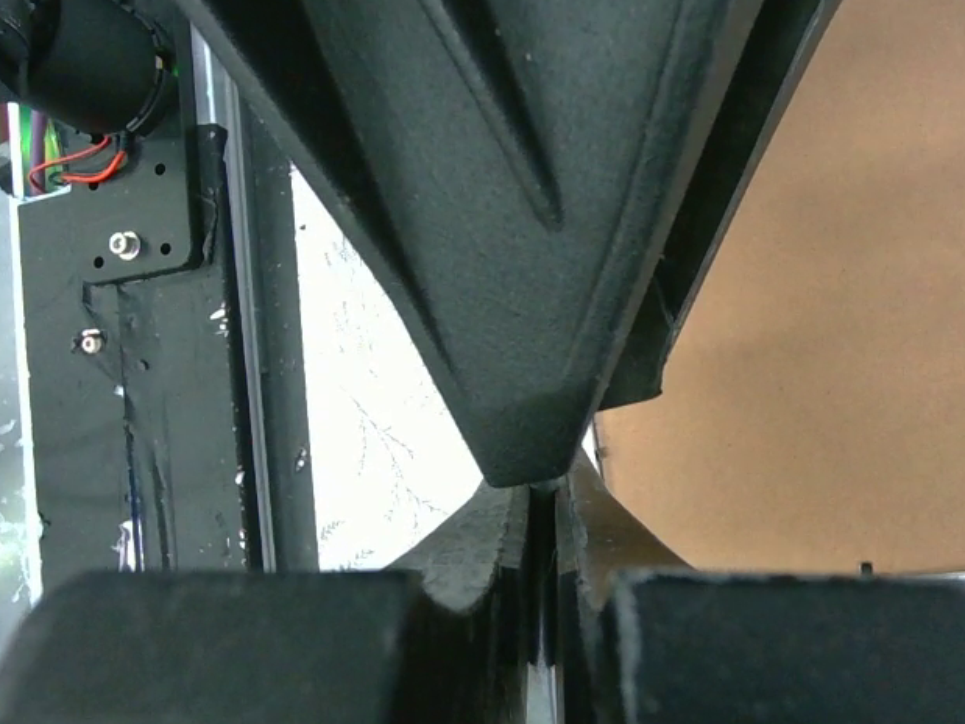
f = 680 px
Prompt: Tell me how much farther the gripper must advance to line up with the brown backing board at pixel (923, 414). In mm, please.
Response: Roughly 59 mm ahead of the tips.

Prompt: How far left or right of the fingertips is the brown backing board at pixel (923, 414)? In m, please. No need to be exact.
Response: 0.14 m to the right to line up with the brown backing board at pixel (923, 414).

